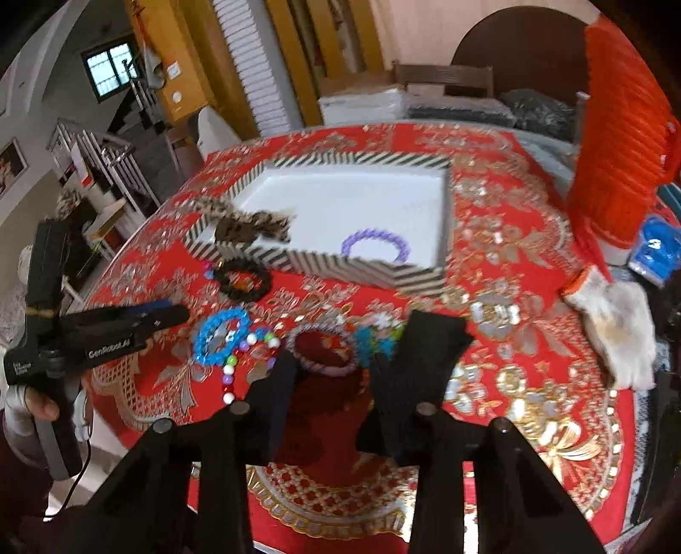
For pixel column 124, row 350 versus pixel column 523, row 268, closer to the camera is pixel column 124, row 350.
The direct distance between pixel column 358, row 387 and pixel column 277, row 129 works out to 135.9 cm.
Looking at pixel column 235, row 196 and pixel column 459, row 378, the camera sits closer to pixel column 459, row 378.
